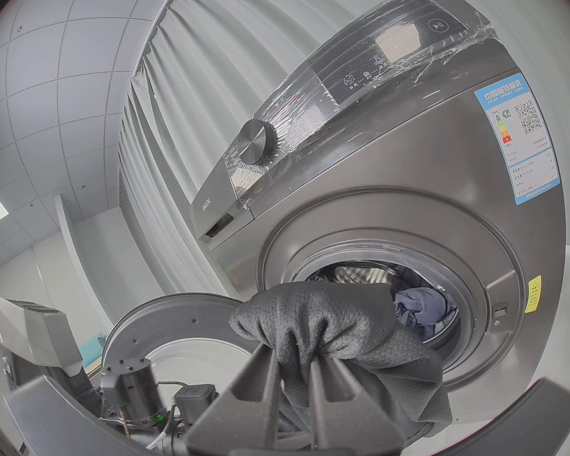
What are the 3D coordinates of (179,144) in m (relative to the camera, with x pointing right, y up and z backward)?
(-0.795, 0.634, -1.192)

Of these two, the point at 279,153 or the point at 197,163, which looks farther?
the point at 197,163

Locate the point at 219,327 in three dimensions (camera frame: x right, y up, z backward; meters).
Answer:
(-0.127, -0.190, -0.306)

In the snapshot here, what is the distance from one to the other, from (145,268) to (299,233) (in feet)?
12.662

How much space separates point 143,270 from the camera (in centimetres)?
288.4

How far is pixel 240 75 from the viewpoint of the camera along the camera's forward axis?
2.485ft

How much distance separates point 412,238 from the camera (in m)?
0.174

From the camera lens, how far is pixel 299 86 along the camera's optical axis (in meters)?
0.171

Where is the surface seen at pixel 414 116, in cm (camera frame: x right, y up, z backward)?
(11.3, 10.0, -12.4)

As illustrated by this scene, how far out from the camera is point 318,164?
19.3cm

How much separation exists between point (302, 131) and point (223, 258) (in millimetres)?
317

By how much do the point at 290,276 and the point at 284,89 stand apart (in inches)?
10.80

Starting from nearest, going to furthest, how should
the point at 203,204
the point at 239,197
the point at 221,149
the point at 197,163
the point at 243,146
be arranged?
the point at 243,146 → the point at 239,197 → the point at 203,204 → the point at 221,149 → the point at 197,163

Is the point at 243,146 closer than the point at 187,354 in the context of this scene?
Yes

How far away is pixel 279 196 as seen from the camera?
9.43 inches

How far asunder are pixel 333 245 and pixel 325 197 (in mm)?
67

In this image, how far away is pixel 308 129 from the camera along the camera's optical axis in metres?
0.177

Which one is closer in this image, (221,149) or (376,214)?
(376,214)

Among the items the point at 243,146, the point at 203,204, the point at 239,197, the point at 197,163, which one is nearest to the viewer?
the point at 243,146

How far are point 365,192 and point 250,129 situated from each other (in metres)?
0.157

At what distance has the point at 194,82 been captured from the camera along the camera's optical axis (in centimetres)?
91.4

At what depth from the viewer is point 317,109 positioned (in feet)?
0.540

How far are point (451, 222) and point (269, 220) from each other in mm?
228
